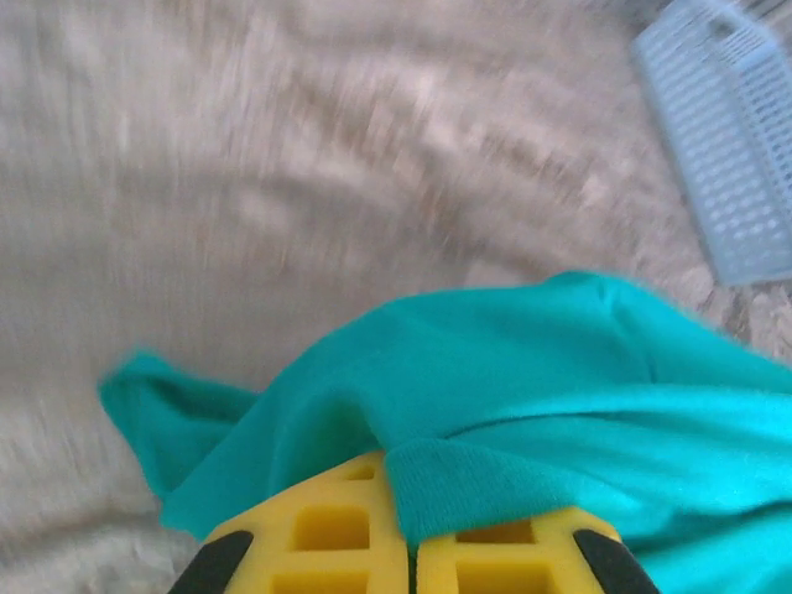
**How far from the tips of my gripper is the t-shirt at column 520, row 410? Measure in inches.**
The distance separating the t-shirt at column 520, row 410 from the fingertips is 1.1 inches.

